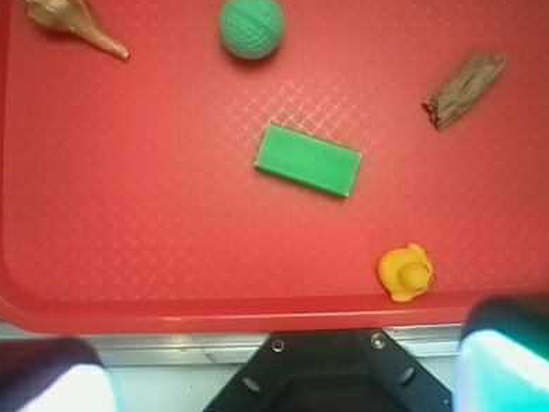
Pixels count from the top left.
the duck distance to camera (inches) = 10.7
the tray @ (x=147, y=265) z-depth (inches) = 11.4
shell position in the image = (x=70, y=13)
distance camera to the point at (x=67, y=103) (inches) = 11.8
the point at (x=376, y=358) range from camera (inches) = 10.0
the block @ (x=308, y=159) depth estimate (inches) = 11.0
